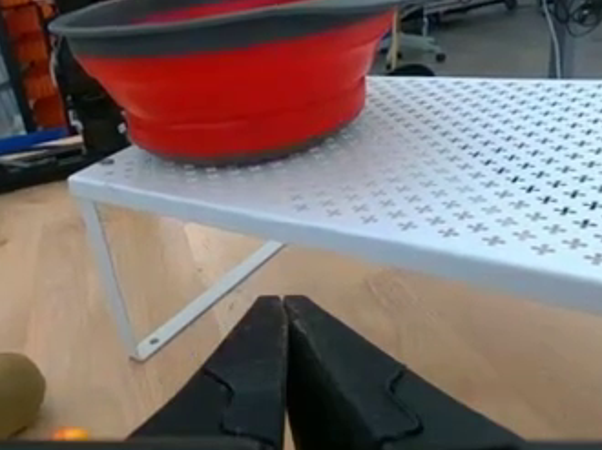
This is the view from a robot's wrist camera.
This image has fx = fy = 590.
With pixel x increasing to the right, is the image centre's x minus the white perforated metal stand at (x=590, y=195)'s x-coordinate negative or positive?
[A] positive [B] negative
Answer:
[B]
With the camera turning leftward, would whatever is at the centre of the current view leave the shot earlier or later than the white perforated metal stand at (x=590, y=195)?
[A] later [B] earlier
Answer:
[A]
